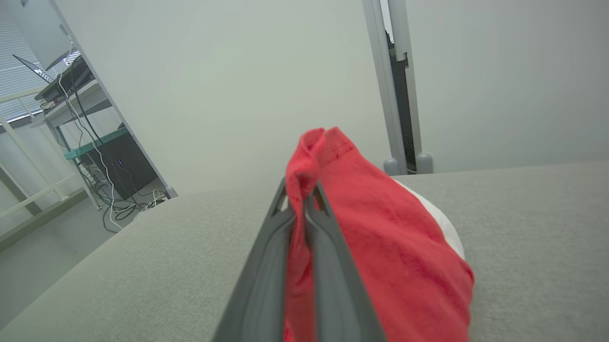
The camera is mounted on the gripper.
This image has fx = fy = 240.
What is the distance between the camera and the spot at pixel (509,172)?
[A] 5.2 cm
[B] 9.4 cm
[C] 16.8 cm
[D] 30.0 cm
[D]

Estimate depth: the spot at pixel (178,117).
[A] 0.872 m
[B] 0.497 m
[A]

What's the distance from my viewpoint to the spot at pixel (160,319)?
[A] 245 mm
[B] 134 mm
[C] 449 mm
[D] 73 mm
[A]

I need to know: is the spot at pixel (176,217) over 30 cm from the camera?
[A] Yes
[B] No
[A]

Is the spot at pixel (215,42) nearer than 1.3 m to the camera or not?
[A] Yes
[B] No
[A]

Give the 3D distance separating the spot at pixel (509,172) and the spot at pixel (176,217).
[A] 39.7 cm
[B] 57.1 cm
[B]

